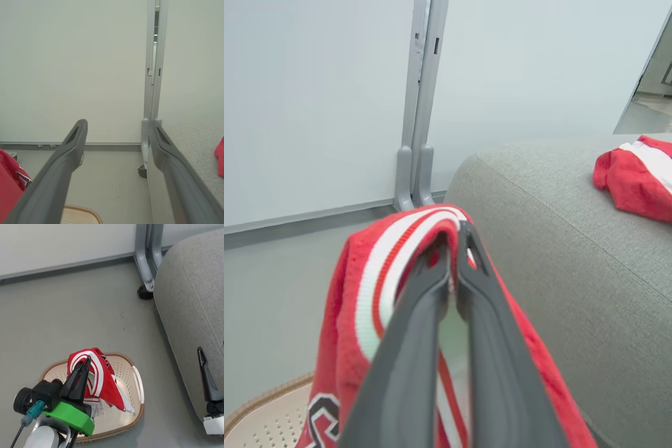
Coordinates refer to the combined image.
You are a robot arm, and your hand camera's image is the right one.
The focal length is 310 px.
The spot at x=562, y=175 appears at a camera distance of 51.7cm.
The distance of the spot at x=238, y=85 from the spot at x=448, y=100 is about 46.6cm.
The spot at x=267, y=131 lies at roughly 59.7cm from the camera.
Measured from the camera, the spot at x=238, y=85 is 52.6cm away.
